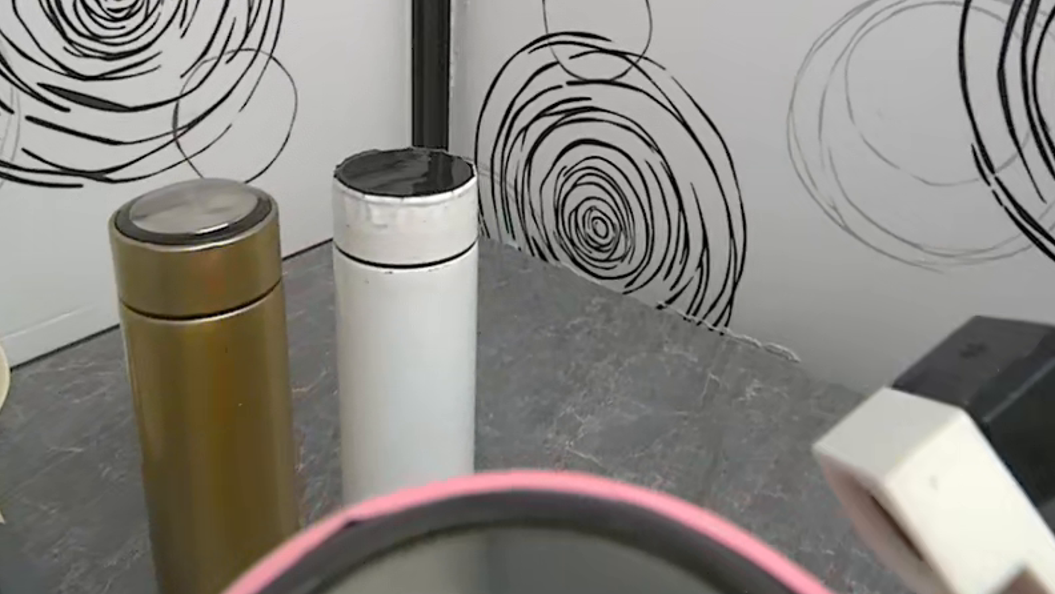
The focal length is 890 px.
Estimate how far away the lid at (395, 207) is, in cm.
36.7
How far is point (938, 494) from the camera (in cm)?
15.2
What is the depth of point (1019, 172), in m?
0.605
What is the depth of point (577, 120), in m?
0.844
